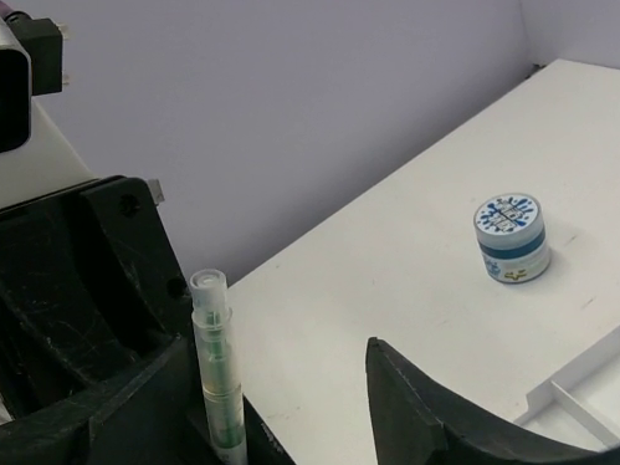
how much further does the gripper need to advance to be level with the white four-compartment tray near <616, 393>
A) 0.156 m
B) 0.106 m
B
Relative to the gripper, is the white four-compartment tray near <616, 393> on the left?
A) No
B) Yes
A
